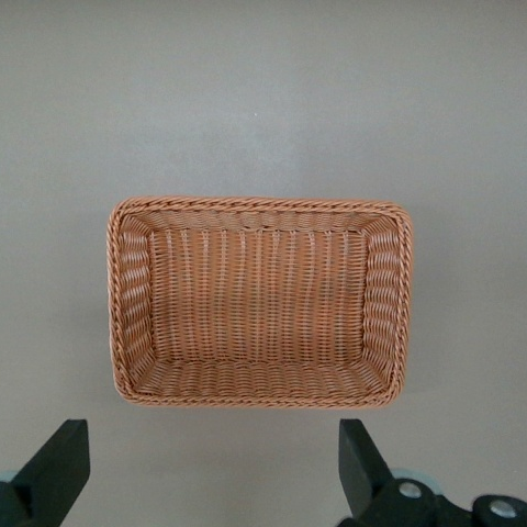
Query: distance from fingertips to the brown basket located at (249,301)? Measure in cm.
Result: 38.1 centimetres
